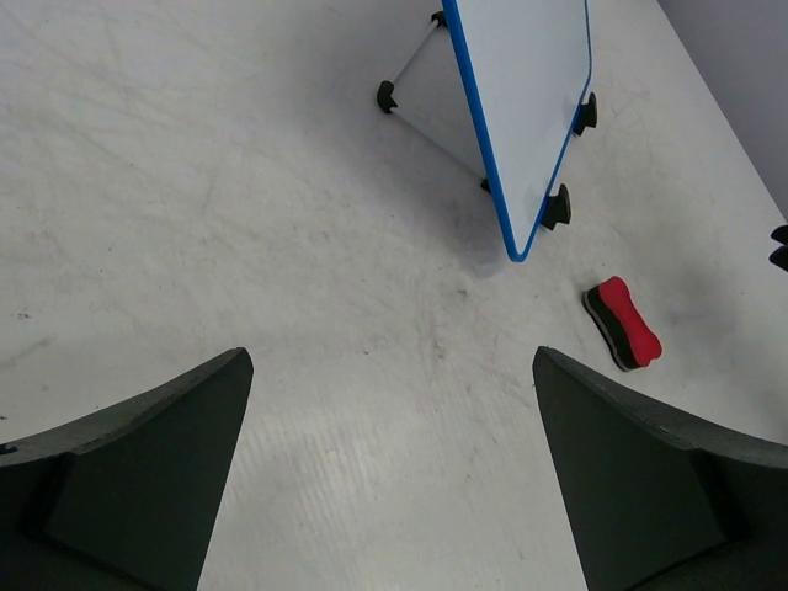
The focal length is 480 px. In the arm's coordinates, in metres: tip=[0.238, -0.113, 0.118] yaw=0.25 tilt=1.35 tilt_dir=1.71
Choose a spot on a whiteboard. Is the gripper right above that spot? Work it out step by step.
Whiteboard: at (523, 49)
Where the gripper would land: (294, 424)
Offset right in the image: about 0.106 m
Offset up in the image: about 0.233 m
Image right, in the arm's axes = (cos(yaw), sin(yaw)) = (cos(0.25), sin(0.25)) = (0.969, 0.247)
Image up, in the arm's axes = (-sin(yaw), cos(yaw)) = (-0.247, 0.969)
Move = offset right * image right + offset up * image up = 0.106 * (0.969, 0.247) + 0.233 * (-0.247, 0.969) = (0.045, 0.252) m
Target = tip + move = (0.238, -0.113) + (0.045, 0.252) = (0.283, 0.139) m
Length of the move = sqrt(0.045^2 + 0.252^2) = 0.256 m
Lined up (within 0.02 m)? 0.256 >= 0.02, so no
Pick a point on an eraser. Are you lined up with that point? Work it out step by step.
Eraser: at (633, 344)
Where the gripper would land: (294, 424)
Offset right in the image: about 0.253 m
Offset up in the image: about 0.080 m
Image right, in the arm's axes = (cos(yaw), sin(yaw)) = (cos(0.25), sin(0.25)) = (0.969, 0.247)
Image up, in the arm's axes = (-sin(yaw), cos(yaw)) = (-0.247, 0.969)
Move = offset right * image right + offset up * image up = 0.253 * (0.969, 0.247) + 0.080 * (-0.247, 0.969) = (0.225, 0.140) m
Target = tip + move = (0.238, -0.113) + (0.225, 0.140) = (0.463, 0.027) m
Length of the move = sqrt(0.225^2 + 0.140^2) = 0.265 m
Lined up (within 0.02 m)? 0.265 >= 0.02, so no
